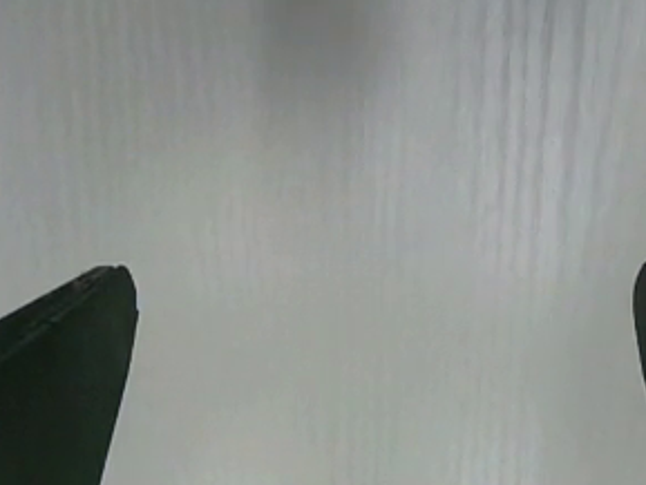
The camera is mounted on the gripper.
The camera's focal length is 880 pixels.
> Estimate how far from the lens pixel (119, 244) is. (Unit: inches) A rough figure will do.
Maybe 8 inches.
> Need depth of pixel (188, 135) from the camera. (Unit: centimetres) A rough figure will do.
It's 20 centimetres away.
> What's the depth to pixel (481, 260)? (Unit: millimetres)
Estimated at 221 millimetres.
